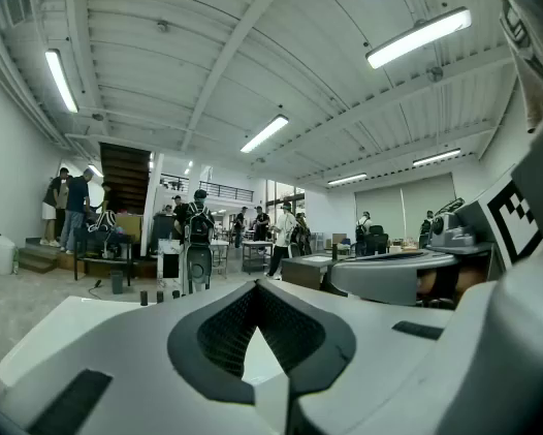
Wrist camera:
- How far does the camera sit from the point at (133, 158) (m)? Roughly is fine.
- ~2.7 m.
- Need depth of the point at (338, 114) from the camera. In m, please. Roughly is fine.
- ~2.1 m.
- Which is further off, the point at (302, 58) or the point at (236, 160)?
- The point at (236, 160).
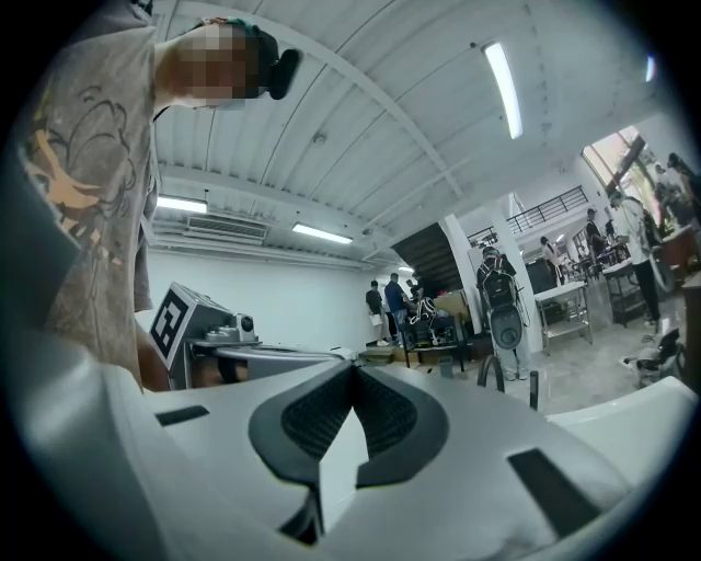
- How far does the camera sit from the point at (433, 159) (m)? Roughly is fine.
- ~1.7 m.
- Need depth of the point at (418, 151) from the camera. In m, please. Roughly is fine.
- ~1.7 m.
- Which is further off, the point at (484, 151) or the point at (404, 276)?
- The point at (404, 276).
